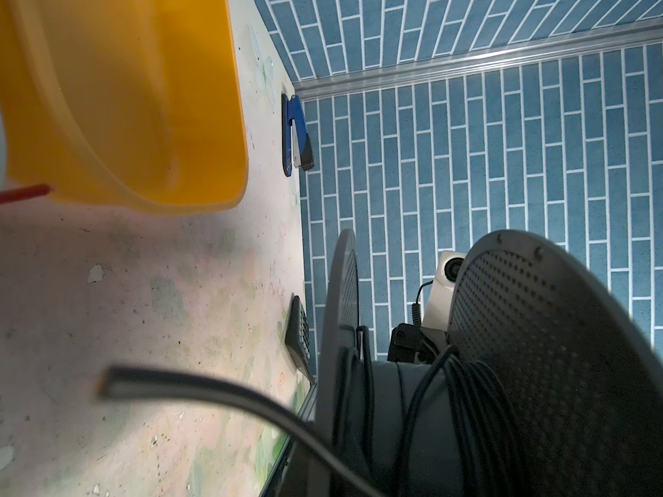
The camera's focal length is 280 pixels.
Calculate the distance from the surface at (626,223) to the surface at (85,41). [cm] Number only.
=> 95.4
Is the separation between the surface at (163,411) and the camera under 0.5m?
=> yes
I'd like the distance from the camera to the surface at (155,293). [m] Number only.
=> 0.217
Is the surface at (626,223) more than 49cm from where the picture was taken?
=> yes
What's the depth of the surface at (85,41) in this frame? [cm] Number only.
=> 18.0
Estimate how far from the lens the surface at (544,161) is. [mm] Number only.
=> 691
